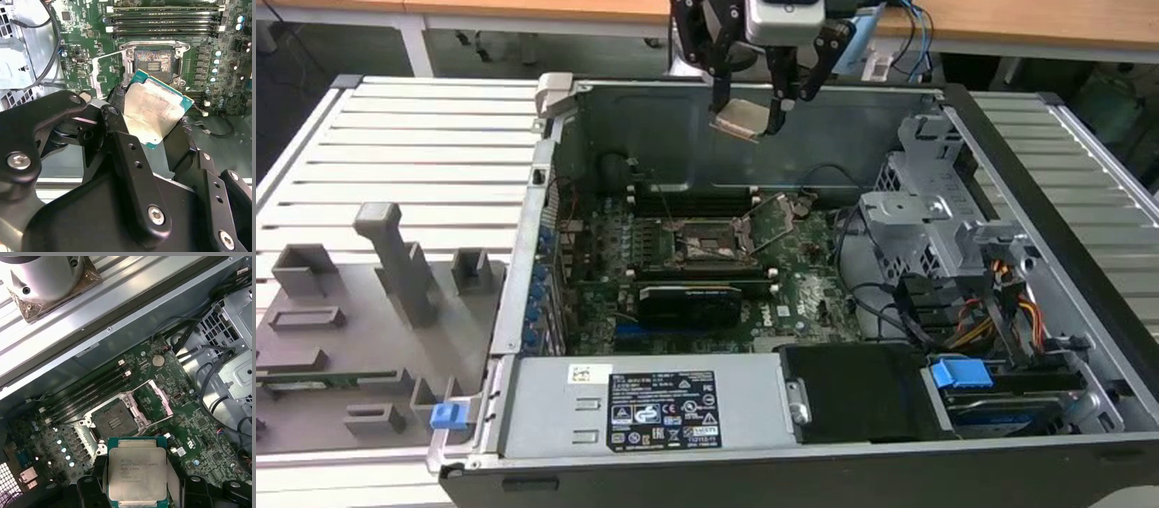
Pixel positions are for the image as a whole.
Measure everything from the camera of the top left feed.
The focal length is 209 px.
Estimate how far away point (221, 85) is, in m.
0.33
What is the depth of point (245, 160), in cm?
28.1
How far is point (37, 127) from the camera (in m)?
0.08
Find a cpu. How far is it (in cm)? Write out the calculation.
Position in the image: (153, 109)
Endpoints: (124, 96), (174, 125)
Apparent size = sqrt((174 - 124)^2 + (125 - 96)^2) = 58 px
Actual size ≈ 4.1 cm
Distance from the camera = focal length * actual size / apparent size = 209 * 4.1 / 58 = 14.8 cm
